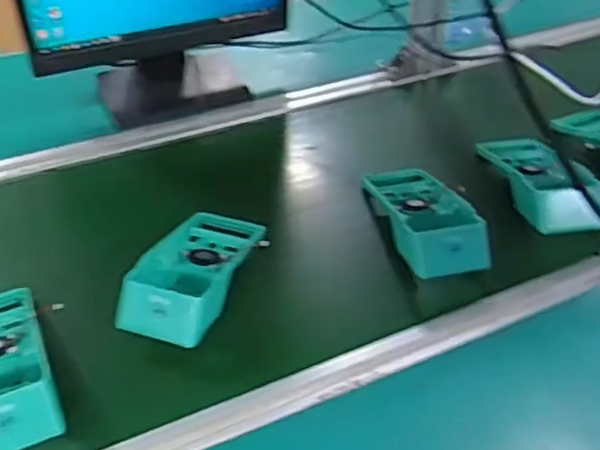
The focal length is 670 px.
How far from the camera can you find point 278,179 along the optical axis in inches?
36.35

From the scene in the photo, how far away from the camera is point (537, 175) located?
32.12 inches

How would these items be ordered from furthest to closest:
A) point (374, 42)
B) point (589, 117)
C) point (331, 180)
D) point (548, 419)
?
point (331, 180) → point (374, 42) → point (589, 117) → point (548, 419)

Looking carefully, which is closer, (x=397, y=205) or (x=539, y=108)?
(x=397, y=205)

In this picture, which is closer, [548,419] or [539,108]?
[548,419]

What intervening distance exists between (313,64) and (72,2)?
36.9 centimetres

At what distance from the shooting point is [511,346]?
608mm

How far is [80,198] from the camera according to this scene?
0.941m

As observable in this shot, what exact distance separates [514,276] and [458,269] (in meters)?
0.146

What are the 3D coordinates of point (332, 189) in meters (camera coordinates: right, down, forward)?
(0.054, -0.060, 1.108)

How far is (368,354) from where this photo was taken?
2.038 feet

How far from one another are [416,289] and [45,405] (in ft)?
1.182

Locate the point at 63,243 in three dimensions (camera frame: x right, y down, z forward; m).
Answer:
(-0.342, 0.027, 0.956)

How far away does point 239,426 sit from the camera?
55.0 centimetres

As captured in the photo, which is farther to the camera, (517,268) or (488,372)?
(517,268)

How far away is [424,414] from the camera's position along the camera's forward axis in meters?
0.573

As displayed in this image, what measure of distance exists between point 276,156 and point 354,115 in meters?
0.198

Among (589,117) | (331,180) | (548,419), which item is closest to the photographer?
(548,419)

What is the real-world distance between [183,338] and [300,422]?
0.126 m

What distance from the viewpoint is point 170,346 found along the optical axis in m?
0.597

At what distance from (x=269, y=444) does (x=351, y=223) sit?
59.9 centimetres

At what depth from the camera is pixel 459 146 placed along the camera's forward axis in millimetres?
1013

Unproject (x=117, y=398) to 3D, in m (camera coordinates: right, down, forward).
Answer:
(-0.154, 0.147, 0.561)
